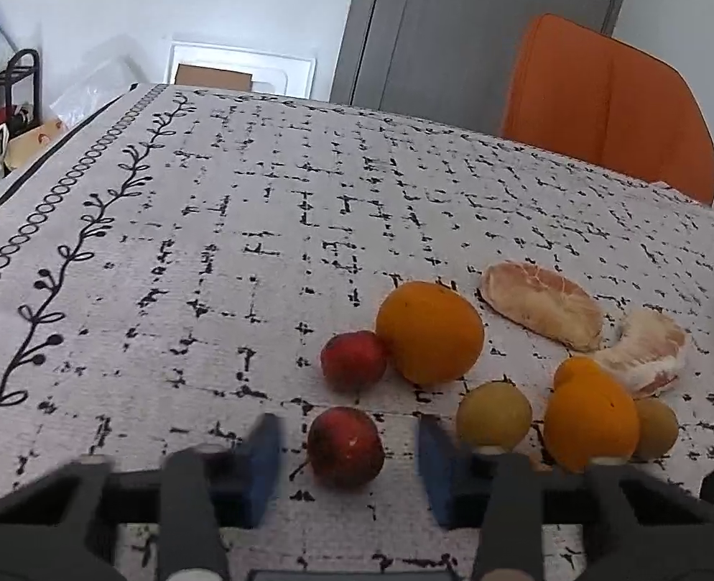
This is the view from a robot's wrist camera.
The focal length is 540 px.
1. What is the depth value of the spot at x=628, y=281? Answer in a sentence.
The camera sees the spot at x=628, y=281 at a depth of 32.3 centimeters.
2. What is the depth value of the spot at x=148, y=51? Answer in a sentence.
The camera sees the spot at x=148, y=51 at a depth of 149.5 centimeters.
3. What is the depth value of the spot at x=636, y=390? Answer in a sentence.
The camera sees the spot at x=636, y=390 at a depth of 22.1 centimeters.
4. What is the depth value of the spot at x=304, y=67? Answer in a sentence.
The camera sees the spot at x=304, y=67 at a depth of 156.4 centimeters.
